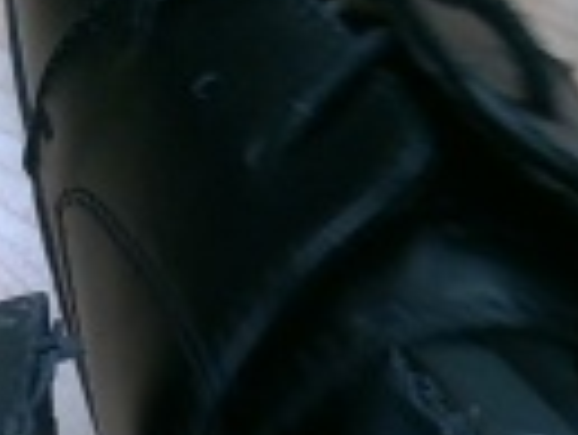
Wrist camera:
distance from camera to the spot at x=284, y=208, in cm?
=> About 9.1 centimetres
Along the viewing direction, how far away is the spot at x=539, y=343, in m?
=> About 0.089 metres
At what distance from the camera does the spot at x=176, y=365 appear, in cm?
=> About 8.7 centimetres
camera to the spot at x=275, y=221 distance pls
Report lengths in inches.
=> About 3.6 inches
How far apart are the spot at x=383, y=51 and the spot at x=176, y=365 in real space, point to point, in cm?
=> About 3.8 centimetres
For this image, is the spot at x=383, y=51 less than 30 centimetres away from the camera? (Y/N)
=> Y
